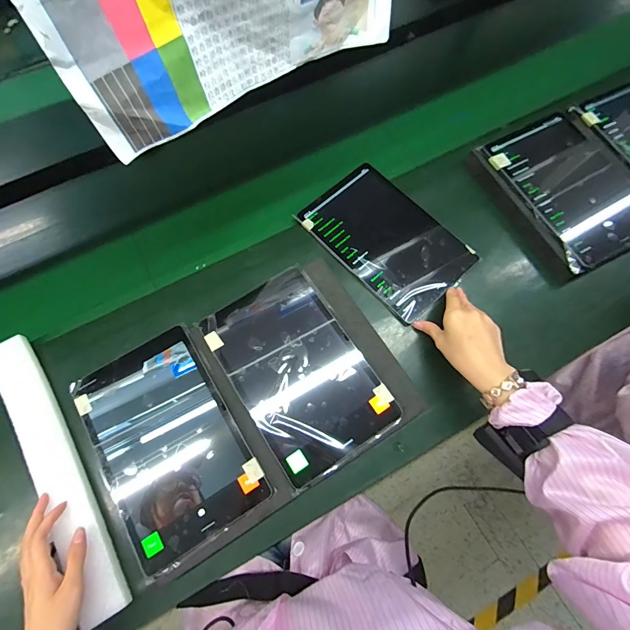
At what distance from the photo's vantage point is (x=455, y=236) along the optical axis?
0.59 metres

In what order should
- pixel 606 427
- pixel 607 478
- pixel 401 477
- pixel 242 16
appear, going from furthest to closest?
pixel 401 477 → pixel 606 427 → pixel 607 478 → pixel 242 16

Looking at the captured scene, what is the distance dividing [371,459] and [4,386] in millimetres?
511

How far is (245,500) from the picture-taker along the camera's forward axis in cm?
39.2

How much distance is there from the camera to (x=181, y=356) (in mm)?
454

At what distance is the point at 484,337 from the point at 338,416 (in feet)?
0.69

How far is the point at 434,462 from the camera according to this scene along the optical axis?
125.6 centimetres

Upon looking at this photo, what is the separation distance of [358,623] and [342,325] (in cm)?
32.2

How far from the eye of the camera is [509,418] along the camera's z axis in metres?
0.37

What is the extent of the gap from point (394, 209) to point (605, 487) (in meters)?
0.46

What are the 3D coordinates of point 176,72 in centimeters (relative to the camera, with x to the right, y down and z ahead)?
(-11.6, -20.2, 27.8)

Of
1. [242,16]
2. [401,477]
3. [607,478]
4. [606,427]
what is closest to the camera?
[242,16]

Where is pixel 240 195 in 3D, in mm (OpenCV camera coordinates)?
(-134, -212, 599)

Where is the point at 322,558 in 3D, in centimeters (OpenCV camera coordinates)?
(0.9, 34.0, 46.4)

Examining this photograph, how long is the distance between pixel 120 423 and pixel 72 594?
6.84 inches

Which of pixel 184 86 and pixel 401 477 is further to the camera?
pixel 401 477

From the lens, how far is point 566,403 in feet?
2.45

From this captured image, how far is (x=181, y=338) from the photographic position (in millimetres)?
466

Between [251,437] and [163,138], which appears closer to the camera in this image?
[163,138]

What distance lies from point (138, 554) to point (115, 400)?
182 mm

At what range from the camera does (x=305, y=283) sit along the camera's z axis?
50.3 centimetres

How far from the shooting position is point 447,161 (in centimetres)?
64.2
